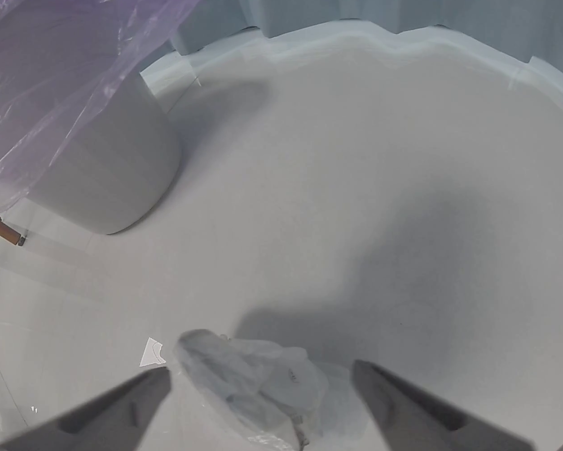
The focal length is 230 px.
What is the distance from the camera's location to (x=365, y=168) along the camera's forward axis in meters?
0.21

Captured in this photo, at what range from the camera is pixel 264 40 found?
0.42 m

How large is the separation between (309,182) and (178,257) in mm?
146

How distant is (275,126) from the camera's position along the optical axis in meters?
0.27

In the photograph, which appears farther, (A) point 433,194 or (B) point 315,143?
(B) point 315,143

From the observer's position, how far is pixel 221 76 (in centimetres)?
37.8

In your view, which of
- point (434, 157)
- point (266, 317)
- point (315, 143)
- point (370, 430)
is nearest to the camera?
point (370, 430)

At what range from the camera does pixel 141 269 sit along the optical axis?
21.8cm

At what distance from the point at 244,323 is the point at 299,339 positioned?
46mm

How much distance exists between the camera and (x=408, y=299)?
0.15m

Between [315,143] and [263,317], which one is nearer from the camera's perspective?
[263,317]

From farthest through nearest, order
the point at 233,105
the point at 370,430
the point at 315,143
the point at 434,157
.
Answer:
the point at 233,105
the point at 315,143
the point at 434,157
the point at 370,430

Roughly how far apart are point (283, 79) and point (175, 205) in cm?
24.5

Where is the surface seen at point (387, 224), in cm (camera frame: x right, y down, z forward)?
(8.5, -0.2, 17.9)

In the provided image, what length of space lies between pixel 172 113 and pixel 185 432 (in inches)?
17.05

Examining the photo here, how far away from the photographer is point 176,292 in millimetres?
197

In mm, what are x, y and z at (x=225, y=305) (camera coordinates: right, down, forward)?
(-46, 66, 181)

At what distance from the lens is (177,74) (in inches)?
18.45

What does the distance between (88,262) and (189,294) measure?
0.600 ft

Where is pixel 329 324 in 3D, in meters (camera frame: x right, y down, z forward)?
(0.035, 0.069, 0.153)

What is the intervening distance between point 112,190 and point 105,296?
0.12 m

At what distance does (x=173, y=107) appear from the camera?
364mm
